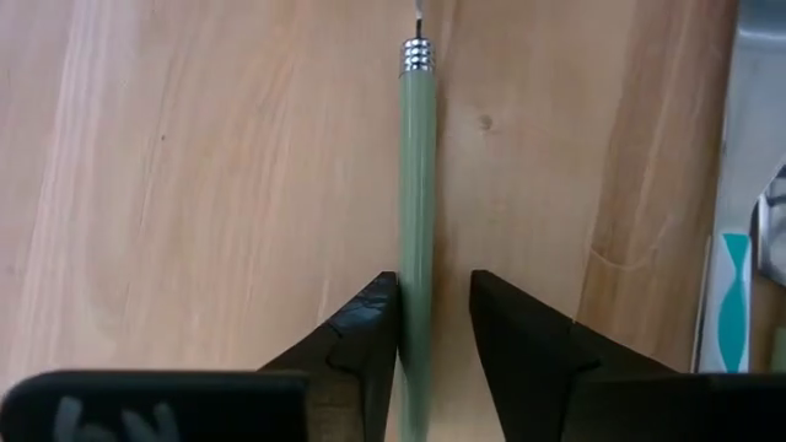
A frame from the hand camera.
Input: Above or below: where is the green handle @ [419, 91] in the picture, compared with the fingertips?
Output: The green handle @ [419, 91] appears above the fingertips in the picture.
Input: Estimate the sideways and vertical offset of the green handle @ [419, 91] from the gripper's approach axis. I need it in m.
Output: You'd move 0.004 m left and 0.053 m up.
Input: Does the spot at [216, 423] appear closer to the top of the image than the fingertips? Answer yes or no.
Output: No.
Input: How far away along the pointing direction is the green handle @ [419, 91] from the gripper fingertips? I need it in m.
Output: 0.011 m or so.
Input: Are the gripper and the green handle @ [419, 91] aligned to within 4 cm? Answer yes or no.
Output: No
